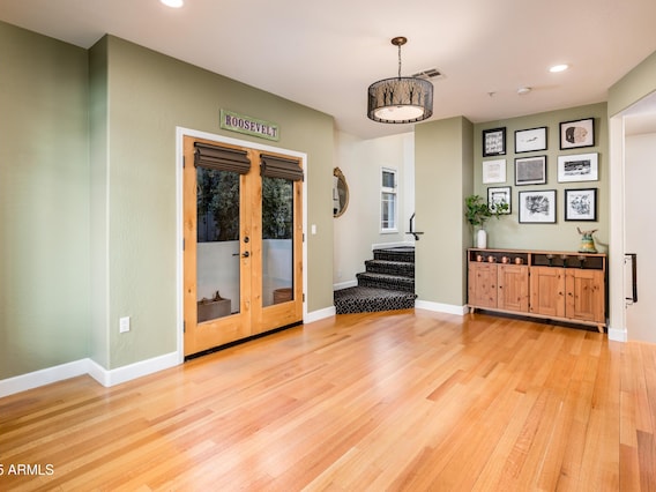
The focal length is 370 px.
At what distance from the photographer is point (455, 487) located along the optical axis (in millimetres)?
1806

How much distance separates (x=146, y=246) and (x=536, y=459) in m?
3.29

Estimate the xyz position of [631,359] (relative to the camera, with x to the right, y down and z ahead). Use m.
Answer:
(2.95, 1.10, 3.45)

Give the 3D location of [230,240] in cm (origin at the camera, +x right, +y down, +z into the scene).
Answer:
(-104, -6, 397)

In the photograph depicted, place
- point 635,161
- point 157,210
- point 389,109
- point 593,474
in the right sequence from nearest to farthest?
point 593,474 → point 389,109 → point 157,210 → point 635,161

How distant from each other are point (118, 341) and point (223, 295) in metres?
1.06

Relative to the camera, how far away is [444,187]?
5362mm

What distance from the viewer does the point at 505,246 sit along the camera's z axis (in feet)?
17.3

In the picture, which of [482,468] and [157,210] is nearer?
[482,468]

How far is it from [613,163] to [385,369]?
3427 millimetres

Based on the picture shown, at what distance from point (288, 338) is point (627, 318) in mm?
4942

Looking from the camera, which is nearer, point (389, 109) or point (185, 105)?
point (389, 109)

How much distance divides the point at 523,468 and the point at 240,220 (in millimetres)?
3257

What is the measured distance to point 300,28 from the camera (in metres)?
2.91

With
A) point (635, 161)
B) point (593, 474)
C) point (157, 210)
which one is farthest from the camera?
point (635, 161)

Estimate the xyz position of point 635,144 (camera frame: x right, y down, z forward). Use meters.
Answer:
(4.26, -1.40, 4.91)

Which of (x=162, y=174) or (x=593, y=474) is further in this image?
(x=162, y=174)

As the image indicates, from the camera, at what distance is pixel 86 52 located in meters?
3.32

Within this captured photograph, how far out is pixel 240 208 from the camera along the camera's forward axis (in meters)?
4.04

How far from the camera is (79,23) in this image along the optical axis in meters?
2.92

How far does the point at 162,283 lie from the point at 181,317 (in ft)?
1.25

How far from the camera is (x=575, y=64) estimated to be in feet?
11.2

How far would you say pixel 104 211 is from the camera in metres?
3.13
